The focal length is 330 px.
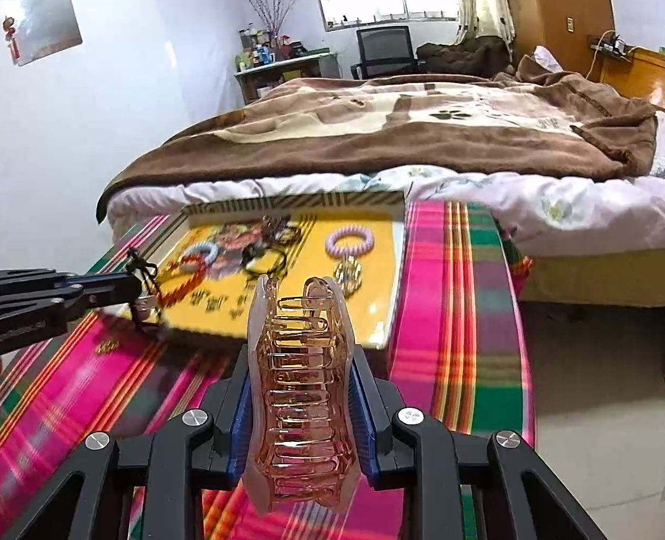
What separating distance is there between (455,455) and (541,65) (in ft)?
6.605

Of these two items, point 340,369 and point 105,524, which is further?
point 340,369

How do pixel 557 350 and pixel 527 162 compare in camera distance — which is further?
pixel 557 350

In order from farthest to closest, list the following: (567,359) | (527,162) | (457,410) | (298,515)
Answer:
(567,359) → (527,162) → (457,410) → (298,515)

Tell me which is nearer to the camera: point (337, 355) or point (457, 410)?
point (337, 355)

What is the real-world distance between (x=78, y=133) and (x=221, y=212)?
1.343 m

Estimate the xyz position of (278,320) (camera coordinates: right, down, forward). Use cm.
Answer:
(-1.8, 1.7, 11.0)

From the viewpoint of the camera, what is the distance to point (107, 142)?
129.3 cm

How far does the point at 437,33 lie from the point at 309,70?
108.4cm

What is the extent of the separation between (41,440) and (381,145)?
84.6cm

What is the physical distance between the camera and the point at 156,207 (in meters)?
0.735

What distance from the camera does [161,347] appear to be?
28.5 cm

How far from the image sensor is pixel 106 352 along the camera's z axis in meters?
0.287

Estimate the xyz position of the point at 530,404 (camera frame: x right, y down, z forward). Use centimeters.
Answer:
(14.2, 9.3, 18.7)

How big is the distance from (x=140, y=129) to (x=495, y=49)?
7.901 feet

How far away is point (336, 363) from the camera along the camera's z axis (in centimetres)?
10.6

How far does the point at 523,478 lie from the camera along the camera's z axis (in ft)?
0.181

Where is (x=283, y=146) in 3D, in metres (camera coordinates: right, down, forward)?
(-0.128, -0.338, 0.845)

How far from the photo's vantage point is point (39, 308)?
0.365ft

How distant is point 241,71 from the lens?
2.179 metres

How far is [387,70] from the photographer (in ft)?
7.321

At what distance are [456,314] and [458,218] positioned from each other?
6.23 inches

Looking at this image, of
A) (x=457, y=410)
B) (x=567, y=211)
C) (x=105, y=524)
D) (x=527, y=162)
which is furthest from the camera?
(x=527, y=162)
